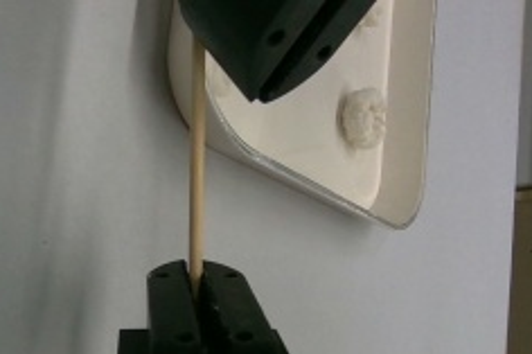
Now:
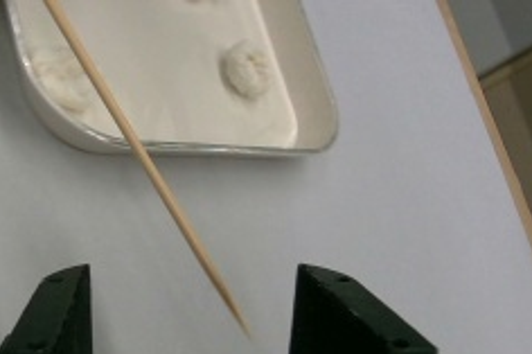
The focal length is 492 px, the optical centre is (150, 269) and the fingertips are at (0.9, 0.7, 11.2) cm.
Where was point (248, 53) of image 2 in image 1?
[372, 103]
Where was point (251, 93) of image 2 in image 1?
[356, 143]
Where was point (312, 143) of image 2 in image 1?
[389, 215]
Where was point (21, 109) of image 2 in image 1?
[156, 66]
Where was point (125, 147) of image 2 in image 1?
[247, 156]
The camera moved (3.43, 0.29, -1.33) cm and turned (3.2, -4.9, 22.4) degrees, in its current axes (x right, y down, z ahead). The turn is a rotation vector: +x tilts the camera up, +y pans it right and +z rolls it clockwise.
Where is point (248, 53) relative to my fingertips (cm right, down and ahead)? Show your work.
Same point in image 1: (372, 103)
Lens distortion: small
Corrected for the turn = (372, 103) rotated by (-3.2, 4.9, -22.4) degrees = (341, 46)
Shift in x = 341 - 248 = 93 px
Pixels from centre = 341 - 150 = 191 px
Depth = (focal length × move right - pixels from centre × move ahead) / shift = (492 × 3.43 - 191 × (-1.33)) / 93 = (1687.56 - (-254.03)) / 93 = 1941.59 / 93 = 20.9 cm
Right of the camera = (x - centre x) × depth / focal length = (248 - 150) × 20.9 / 492 = 4.2 cm
Down from the camera = (y - centre y) × depth / focal length = (53 - 269) × 20.9 / 492 = -9.2 cm
Offset = (right, down, depth) - fingertips = (4.2, -9.2, 20.9) - (0.9, 0.7, 11.2) = (3.3, -9.9, 9.7) cm
Between the fingers? no
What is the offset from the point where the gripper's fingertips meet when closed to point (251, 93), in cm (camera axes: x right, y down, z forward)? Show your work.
Same point in image 1: (356, 143)
Lens distortion: small
Corrected for the turn = (356, 143) rotated by (-3.2, 4.9, -22.4) degrees = (342, 89)
Shift in x = 342 - 251 = 91 px
Pixels from centre = 342 - 150 = 192 px
Depth = (focal length × move right - pixels from centre × move ahead) / shift = (492 × 3.43 - 192 × (-1.33)) / 91 = (1687.56 - (-255.36)) / 91 = 1942.92 / 91 = 21.4 cm
Right of the camera = (x - centre x) × depth / focal length = (251 - 150) × 21.4 / 492 = 4.4 cm
Down from the camera = (y - centre y) × depth / focal length = (93 - 269) × 21.4 / 492 = -7.7 cm
Offset = (right, down, depth) - fingertips = (4.4, -7.7, 21.4) - (0.9, 0.7, 11.2) = (3.5, -8.4, 10.2) cm
Between the fingers? no
